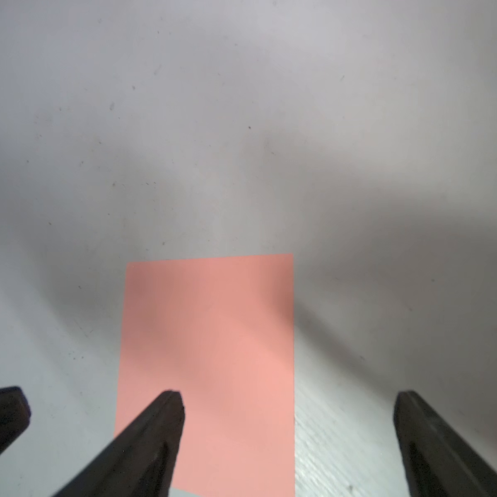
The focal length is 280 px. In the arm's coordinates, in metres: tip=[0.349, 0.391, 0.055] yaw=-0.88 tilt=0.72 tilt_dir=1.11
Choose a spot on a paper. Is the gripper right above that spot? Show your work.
Paper: pixel (215, 352)
Going straight down, the gripper lands at: (317, 375)
Offset right in the image ≈ -0.057 m
Offset up in the image ≈ 0.006 m
Image right, in the arm's axes = (cos(yaw), sin(yaw)) = (cos(-0.88), sin(-0.88)) = (0.637, -0.771)
Image up, in the arm's axes = (-sin(yaw), cos(yaw)) = (0.771, 0.637)
Move = offset right × image right + offset up × image up = -0.057 × (0.637, -0.771) + 0.006 × (0.771, 0.637) = (-0.032, 0.048) m
New position = tip + move = (0.349, 0.391) + (-0.032, 0.048) = (0.317, 0.439) m
Length of the move = √((-0.032)² + 0.048²) = 0.058 m
Lined up (within 0.02 m)? 0.058 ≥ 0.02, so no
